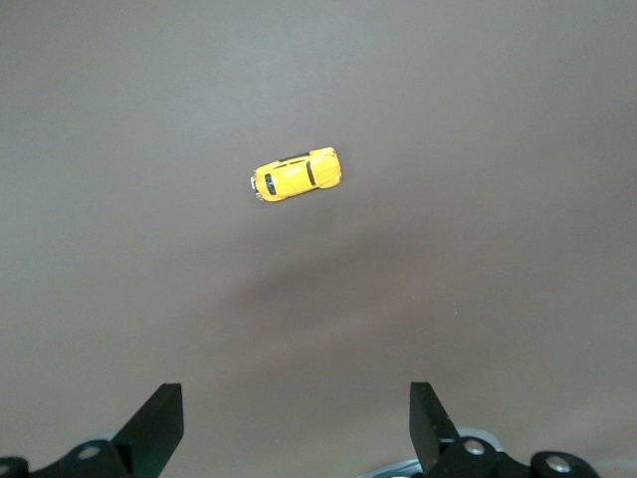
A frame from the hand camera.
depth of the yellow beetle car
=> Depth: 45.5 cm.
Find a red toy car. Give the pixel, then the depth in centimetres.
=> I don't see a red toy car.
